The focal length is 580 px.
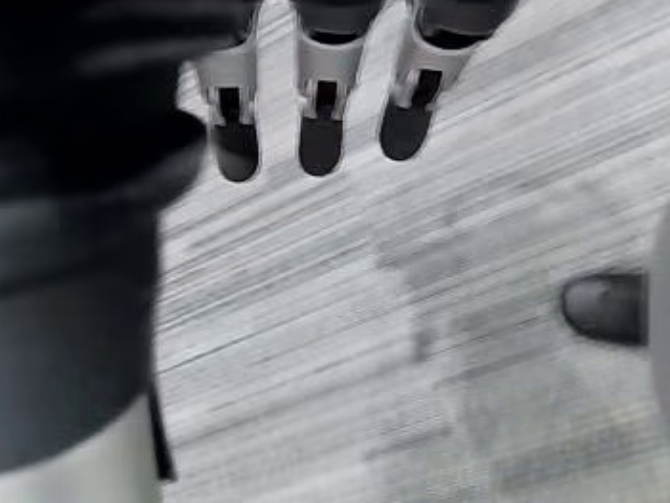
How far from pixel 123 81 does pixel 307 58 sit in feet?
0.286

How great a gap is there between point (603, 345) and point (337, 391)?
25.0cm

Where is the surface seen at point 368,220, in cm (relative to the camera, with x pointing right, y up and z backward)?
(3.4, 3.2, -60.7)

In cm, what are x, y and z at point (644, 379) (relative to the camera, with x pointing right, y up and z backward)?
(25.6, -10.5, -51.6)

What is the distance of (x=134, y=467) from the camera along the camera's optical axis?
0.068 meters

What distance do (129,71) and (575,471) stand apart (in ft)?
1.862

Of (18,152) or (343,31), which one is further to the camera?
(343,31)

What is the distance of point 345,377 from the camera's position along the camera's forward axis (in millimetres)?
606

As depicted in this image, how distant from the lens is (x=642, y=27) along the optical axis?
531mm

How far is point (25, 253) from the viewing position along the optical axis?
0.050 meters

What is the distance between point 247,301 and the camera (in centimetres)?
65.3

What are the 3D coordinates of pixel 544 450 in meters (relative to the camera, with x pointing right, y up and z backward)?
(0.181, -0.172, -0.539)

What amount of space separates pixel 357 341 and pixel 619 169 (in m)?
0.292

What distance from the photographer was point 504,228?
560mm

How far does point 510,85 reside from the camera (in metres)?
0.567

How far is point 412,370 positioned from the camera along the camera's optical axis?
1.910ft

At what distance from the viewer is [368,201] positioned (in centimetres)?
60.8

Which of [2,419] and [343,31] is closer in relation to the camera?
[2,419]

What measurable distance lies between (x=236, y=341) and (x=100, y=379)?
0.607 metres

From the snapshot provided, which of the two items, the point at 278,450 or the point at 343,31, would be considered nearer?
the point at 343,31

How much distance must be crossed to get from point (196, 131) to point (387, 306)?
21.42 inches

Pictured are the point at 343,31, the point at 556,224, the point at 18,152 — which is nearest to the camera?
the point at 18,152

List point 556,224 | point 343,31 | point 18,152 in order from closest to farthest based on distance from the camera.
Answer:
point 18,152 < point 343,31 < point 556,224
